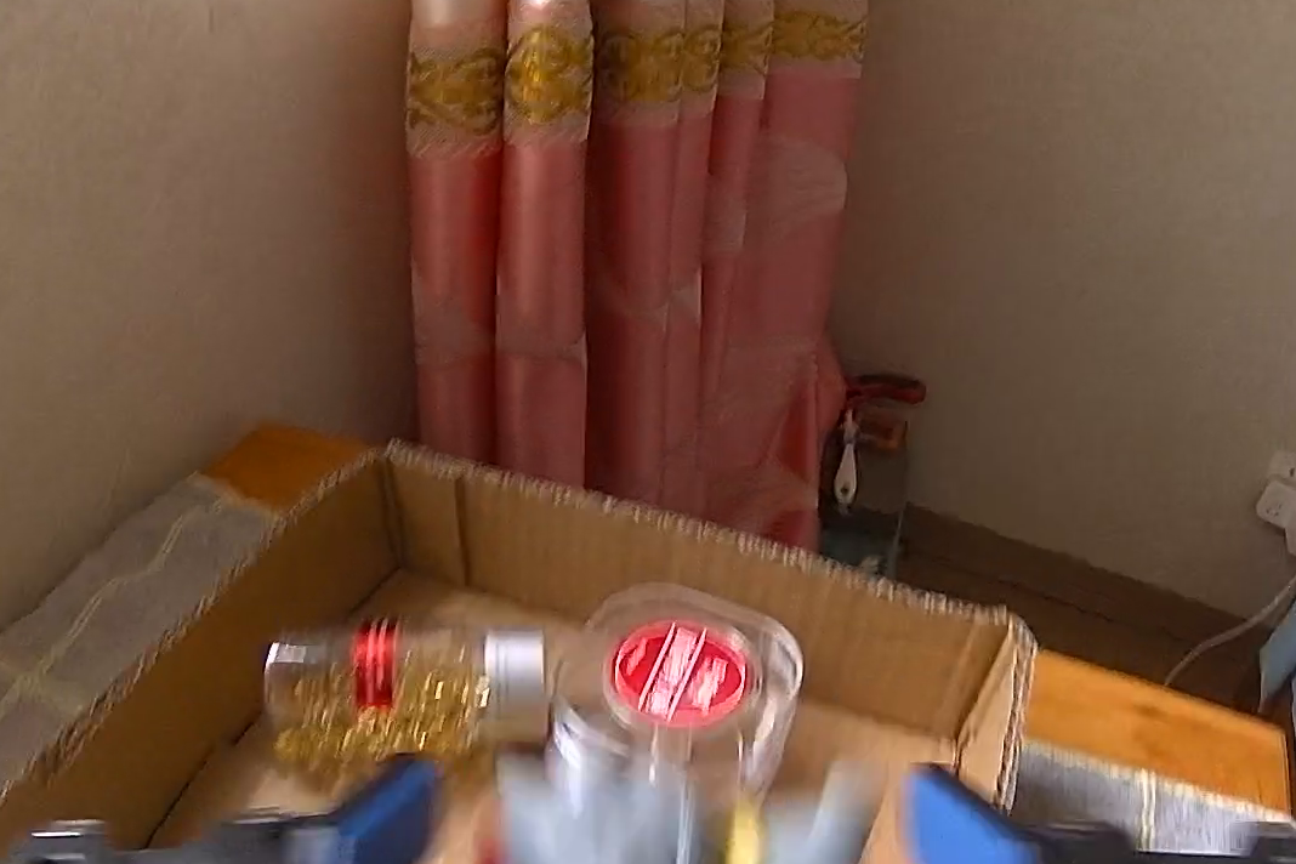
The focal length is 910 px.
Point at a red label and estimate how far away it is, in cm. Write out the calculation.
Position in the image: (676, 671)
Edges: (619, 643), (738, 703)
Size in pixels = √((738 − 619)² + (703 − 643)²) = 133 px
Real size ≈ 4.4 cm
Depth = focal length × real size / size in pixels = 910 × 4.4 / 133 = 30.1 cm
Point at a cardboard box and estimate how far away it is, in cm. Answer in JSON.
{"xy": [911, 676], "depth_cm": 31.1}
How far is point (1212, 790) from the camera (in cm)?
32.2
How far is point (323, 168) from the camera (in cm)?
46.3
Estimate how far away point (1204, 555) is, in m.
1.125
